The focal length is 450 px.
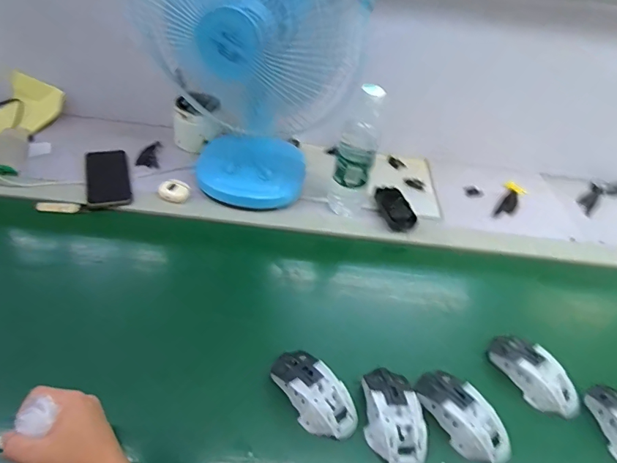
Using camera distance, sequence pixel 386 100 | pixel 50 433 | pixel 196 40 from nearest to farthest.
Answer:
pixel 50 433 < pixel 196 40 < pixel 386 100

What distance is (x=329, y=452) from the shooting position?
0.824 metres

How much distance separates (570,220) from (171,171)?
0.763 m

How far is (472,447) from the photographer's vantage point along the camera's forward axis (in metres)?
0.530

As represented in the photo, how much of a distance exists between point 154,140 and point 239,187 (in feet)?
0.798

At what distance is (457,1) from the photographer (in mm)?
833

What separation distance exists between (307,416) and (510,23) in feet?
2.541

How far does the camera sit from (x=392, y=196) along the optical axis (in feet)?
2.767

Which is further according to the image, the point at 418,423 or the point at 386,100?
the point at 386,100

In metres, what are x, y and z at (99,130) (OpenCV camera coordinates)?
(-0.429, -0.209, 0.890)

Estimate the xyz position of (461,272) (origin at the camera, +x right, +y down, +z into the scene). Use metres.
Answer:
(0.256, 0.070, 0.784)

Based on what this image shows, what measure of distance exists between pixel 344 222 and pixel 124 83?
1.030 metres

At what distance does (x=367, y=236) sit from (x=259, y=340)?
0.978ft

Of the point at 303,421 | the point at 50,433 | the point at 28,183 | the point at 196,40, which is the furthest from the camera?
the point at 28,183

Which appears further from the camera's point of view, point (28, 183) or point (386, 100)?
point (386, 100)

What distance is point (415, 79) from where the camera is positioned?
948mm

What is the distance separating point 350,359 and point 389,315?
11.4cm

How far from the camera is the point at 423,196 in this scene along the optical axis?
0.903 m

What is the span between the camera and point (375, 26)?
856 millimetres

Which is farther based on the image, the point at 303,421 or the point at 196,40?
the point at 196,40

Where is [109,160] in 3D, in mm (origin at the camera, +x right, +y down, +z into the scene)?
(-383, -137, 833)

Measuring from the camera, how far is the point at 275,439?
853 millimetres

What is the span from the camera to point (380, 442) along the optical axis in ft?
1.684
